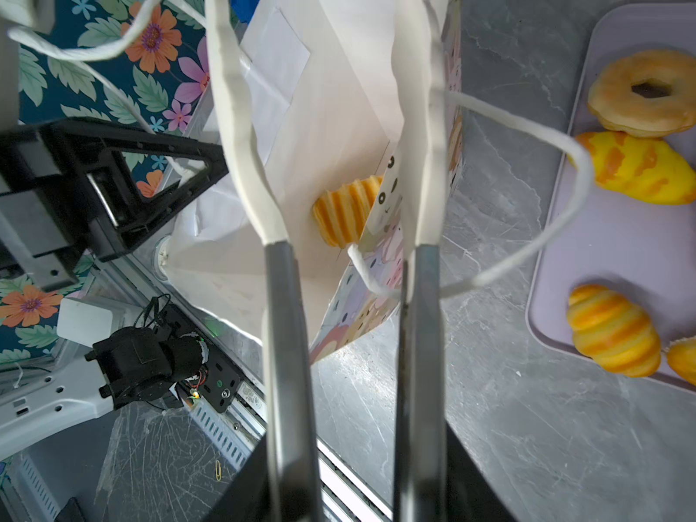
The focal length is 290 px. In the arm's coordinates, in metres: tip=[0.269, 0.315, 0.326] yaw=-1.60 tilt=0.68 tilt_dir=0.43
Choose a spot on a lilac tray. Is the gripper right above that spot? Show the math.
Lilac tray: at (649, 265)
Going straight down, the gripper lands at: (354, 418)
Gap right in the picture ≈ 0.231 m
Gap up in the picture ≈ 0.067 m
Picture right, in the arm's axes = (cos(yaw), sin(yaw)) = (cos(-1.60), sin(-1.60)) = (-0.029, -1.000)
Picture up, in the arm's axes = (-sin(yaw), cos(yaw)) = (1.000, -0.029)
Move = gap right × picture right + gap up × picture up = 0.231 × (-0.029, -1.000) + 0.067 × (1.000, -0.029) = (0.060, -0.233) m
Goal = tip + move = (0.269, 0.315) + (0.060, -0.233) = (0.329, 0.082) m
Length of the move = √(0.060² + (-0.233)²) = 0.241 m
Lined up (within 0.02 m)? 0.241 ≥ 0.02, so no
